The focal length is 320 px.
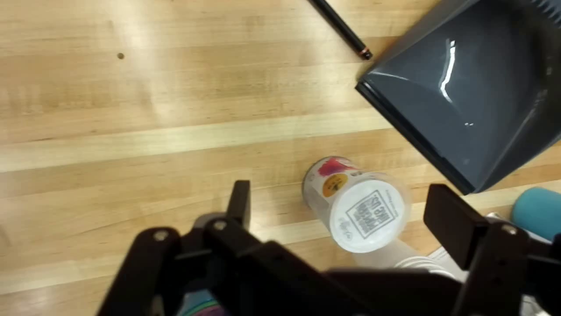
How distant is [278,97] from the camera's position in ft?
1.138

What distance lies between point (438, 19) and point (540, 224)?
306mm

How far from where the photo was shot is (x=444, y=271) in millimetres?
311

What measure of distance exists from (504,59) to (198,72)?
35.9 cm

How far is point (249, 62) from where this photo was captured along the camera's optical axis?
33.1cm

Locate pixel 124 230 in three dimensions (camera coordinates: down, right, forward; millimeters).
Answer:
(78, -170, 350)

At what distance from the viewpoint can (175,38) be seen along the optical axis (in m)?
0.311

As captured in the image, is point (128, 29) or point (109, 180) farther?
point (109, 180)

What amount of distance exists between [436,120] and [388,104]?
2.64 inches

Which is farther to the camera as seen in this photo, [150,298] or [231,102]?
[231,102]

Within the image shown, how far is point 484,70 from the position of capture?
15.13 inches

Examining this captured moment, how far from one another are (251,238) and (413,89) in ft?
1.075

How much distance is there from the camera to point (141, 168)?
33.6 centimetres

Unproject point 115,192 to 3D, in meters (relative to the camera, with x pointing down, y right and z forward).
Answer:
(0.035, -0.173, 0.337)

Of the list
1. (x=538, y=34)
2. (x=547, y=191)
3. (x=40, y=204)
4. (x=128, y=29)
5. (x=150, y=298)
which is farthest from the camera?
(x=547, y=191)

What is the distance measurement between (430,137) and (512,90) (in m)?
0.121

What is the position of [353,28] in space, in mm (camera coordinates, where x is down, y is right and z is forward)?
(-140, 78, 346)

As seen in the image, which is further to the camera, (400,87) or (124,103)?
(400,87)

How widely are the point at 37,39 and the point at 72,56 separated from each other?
30 millimetres

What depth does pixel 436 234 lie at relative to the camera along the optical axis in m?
0.150

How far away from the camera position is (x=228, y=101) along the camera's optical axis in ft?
1.105

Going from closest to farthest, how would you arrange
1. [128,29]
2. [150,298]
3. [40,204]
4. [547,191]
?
[150,298], [128,29], [40,204], [547,191]

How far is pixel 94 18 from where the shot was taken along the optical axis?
292 mm
